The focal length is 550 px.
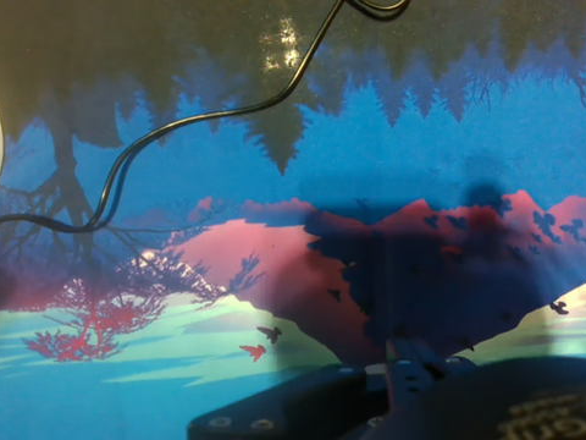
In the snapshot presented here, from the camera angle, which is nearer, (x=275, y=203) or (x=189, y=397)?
(x=275, y=203)

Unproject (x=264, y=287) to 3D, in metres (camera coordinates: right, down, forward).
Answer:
(-0.022, 0.053, 0.430)

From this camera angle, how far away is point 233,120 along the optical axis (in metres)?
0.407

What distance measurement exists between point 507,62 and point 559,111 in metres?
0.054

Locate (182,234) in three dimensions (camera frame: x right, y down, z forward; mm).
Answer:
(-84, 11, 424)

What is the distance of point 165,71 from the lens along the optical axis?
0.402 metres

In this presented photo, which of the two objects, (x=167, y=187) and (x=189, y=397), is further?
(x=189, y=397)

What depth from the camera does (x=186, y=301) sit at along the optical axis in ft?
1.422

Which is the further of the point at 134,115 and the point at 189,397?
the point at 189,397

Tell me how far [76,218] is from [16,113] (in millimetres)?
85

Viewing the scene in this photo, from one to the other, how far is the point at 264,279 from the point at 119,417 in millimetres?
165

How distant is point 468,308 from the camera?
0.431 m

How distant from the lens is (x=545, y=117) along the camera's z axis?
403 millimetres

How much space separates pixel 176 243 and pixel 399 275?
0.174 metres

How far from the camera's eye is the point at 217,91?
404mm

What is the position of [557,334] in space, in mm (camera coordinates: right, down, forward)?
(211, 91, 435)

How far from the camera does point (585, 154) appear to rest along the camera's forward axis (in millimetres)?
407

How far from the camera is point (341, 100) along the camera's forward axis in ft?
1.323

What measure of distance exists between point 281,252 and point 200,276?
0.065m

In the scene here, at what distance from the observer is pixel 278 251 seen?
1.394 ft

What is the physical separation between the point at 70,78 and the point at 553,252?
1.257 feet
